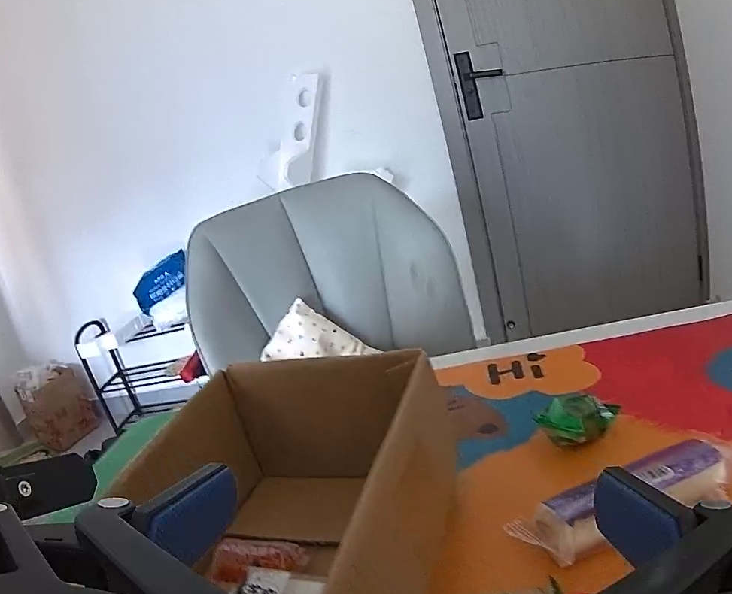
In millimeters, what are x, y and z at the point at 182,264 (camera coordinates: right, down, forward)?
(-693, -129, 2044)

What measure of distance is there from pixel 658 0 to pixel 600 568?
6.181 ft

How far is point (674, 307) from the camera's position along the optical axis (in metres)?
1.838

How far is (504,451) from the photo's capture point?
1.233 feet

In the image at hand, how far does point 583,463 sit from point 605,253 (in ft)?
5.449

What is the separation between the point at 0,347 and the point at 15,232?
58.8 cm

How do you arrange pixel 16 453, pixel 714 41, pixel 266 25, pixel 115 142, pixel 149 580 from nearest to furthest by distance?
pixel 149 580, pixel 714 41, pixel 266 25, pixel 115 142, pixel 16 453

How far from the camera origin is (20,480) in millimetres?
157

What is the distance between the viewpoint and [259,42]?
5.826 feet

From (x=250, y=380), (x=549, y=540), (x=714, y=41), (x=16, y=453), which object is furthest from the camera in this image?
(x=16, y=453)

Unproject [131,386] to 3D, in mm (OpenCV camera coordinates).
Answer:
(-1054, 381, 2335)

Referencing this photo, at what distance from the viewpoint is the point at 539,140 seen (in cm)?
173.5

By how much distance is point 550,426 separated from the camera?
1.156 feet

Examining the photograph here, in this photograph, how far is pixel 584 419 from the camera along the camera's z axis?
1.112ft

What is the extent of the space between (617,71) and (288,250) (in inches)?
52.20

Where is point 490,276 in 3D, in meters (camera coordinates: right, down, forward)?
(0.430, -0.074, 1.924)

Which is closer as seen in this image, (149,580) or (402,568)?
(149,580)

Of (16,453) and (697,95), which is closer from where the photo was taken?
(697,95)

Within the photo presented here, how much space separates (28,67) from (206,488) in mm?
2515

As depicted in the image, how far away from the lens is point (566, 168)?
175.1 centimetres

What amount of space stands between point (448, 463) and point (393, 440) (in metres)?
0.087

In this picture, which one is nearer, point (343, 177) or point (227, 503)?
point (227, 503)

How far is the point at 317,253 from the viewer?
972mm
